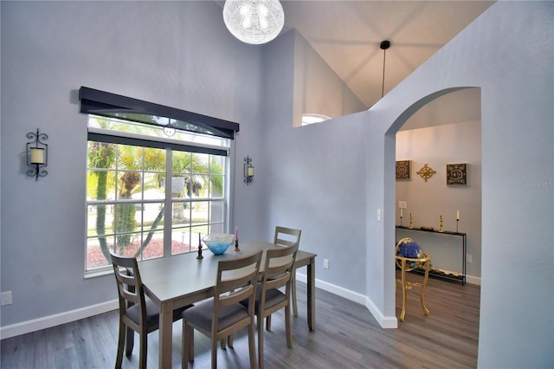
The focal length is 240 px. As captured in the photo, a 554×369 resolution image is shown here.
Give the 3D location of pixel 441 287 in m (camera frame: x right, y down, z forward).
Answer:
(2.40, 1.50, 3.56)

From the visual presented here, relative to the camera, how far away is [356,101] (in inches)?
213

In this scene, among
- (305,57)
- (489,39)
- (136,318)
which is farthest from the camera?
(305,57)

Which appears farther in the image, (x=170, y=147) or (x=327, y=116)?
(x=327, y=116)

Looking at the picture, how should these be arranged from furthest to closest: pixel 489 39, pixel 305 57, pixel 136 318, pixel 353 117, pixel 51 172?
pixel 305 57, pixel 353 117, pixel 51 172, pixel 136 318, pixel 489 39

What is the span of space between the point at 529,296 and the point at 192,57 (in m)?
4.12

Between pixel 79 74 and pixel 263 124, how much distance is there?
8.53 feet

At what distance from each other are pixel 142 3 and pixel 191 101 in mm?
1238

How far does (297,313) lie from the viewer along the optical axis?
2.75 metres

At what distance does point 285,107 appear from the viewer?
4074 millimetres

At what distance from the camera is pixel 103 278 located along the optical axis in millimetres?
2768

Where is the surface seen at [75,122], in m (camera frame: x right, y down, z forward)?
(-2.12, -0.65, 2.56)

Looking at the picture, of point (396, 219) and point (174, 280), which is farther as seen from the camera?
point (396, 219)

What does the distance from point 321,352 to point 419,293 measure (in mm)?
2006

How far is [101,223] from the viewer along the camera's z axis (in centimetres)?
285

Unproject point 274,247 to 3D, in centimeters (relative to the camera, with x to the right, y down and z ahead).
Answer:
(-2, 70, 271)

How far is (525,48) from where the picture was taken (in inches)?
48.4

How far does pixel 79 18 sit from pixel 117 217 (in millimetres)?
2192

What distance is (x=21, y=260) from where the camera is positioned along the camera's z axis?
2.30 metres

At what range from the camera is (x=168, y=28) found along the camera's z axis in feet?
10.6

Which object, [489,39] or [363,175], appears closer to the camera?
[489,39]

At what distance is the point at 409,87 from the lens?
7.42 feet

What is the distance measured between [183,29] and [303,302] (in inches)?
158
